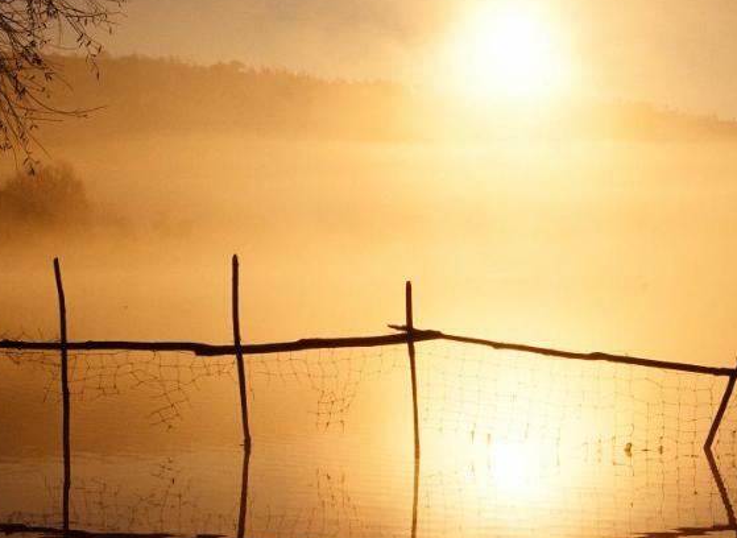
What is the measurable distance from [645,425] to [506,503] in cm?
985

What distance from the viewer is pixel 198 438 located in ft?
80.1

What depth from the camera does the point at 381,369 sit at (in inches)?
1769

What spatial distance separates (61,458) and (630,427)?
10.00 meters

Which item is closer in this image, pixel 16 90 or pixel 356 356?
pixel 16 90

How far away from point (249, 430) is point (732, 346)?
116ft

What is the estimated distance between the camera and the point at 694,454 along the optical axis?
21.2m

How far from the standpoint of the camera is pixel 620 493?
1669 centimetres

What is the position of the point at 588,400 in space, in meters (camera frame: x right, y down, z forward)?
(5.00, 2.97, 31.25)

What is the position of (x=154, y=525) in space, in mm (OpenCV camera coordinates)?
(-2234, 2699, 14794)

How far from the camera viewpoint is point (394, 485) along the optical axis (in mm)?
17755

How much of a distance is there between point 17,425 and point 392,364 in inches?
899

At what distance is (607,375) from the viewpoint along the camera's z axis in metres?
39.5

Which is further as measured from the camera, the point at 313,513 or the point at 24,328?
the point at 24,328

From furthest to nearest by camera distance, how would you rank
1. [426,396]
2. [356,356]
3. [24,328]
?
[24,328], [356,356], [426,396]

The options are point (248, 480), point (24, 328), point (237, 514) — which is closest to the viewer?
point (237, 514)

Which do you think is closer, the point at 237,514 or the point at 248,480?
the point at 237,514

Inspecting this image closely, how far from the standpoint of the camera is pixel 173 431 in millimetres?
25627

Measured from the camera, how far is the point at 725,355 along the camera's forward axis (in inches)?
1939

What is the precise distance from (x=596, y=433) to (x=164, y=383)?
1835 centimetres

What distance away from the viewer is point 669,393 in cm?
3288

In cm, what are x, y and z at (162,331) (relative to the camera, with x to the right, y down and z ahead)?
(-891, 278, 6217)

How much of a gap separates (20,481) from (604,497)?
25.0 feet
